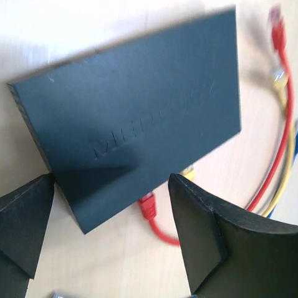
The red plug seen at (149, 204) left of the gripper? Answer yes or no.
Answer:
No.
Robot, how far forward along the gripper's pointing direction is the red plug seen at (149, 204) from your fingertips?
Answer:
Approximately 1.2 centimeters.
